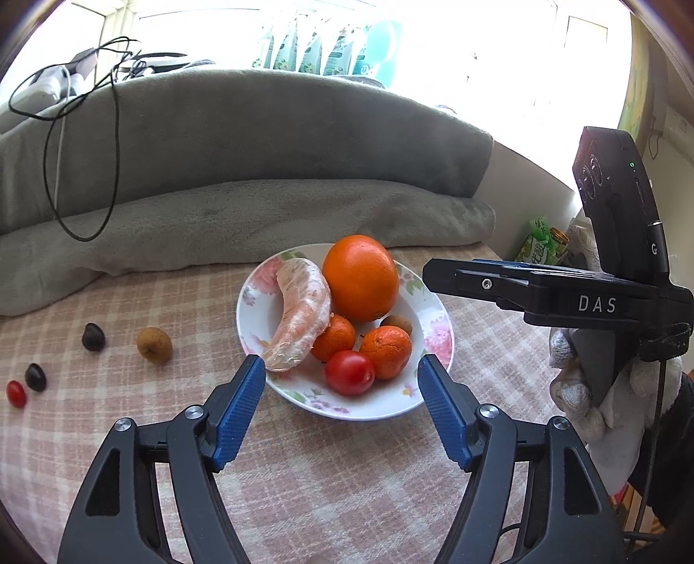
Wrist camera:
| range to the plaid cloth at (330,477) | 14.0 cm |
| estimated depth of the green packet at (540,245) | 58.4 cm |
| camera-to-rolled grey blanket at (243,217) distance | 24.6 cm |
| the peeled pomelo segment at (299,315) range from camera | 16.5 cm |
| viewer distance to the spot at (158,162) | 19.9 cm |
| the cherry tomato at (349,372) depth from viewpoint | 16.2 cm |
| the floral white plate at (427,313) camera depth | 23.8 cm |
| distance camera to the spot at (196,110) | 18.5 cm |
